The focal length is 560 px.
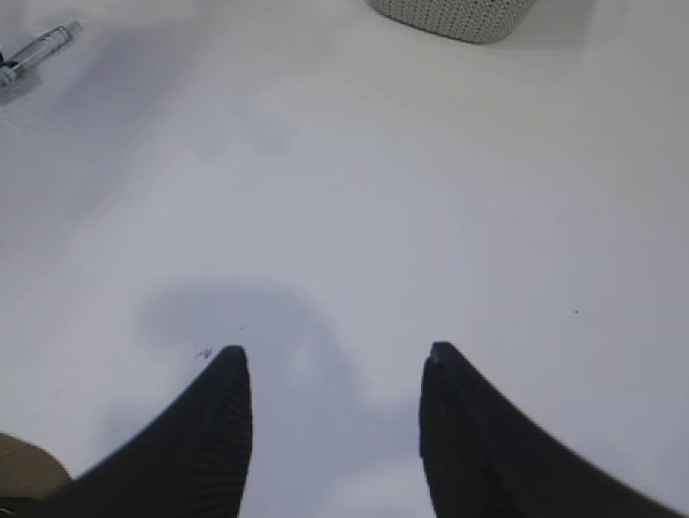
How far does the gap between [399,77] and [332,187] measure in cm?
11.2

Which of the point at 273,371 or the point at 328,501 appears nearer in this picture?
the point at 328,501

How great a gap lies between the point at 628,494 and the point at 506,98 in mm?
393

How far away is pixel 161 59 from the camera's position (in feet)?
1.335

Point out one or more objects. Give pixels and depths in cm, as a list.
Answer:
- basket (452, 8): 41.4 cm
- pen (25, 56): 39.2 cm

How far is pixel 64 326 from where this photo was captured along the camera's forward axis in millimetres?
316

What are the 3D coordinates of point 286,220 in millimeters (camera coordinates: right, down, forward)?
(-37, -25, 359)

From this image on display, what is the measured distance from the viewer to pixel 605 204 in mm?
388

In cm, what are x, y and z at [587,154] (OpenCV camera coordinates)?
(17.3, -7.5, 40.6)

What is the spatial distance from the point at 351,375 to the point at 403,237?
0.096 metres

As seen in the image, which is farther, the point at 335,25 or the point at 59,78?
the point at 335,25

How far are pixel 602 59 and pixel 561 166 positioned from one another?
0.118m

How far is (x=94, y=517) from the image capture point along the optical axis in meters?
0.065

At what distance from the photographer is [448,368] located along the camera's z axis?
0.104 metres

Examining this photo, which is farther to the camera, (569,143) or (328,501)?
(569,143)

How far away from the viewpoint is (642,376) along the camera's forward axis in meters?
0.336

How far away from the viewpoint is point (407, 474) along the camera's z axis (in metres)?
0.300

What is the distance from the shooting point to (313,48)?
16.77 inches
